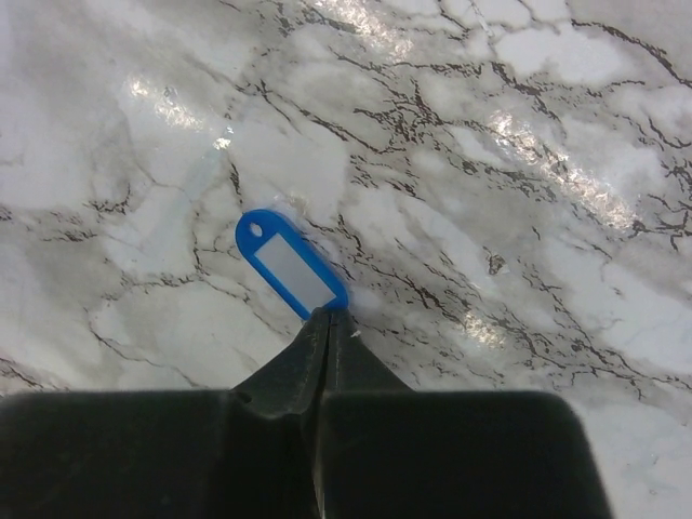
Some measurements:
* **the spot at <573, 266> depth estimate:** 136 millimetres
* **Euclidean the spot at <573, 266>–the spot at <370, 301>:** 68 millimetres
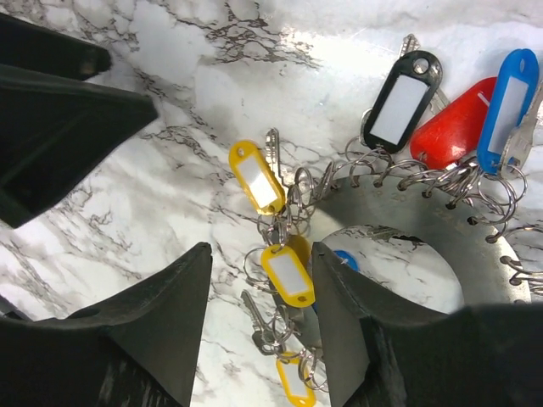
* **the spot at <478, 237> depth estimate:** 150 millimetres
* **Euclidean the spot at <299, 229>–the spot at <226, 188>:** 57 millimetres
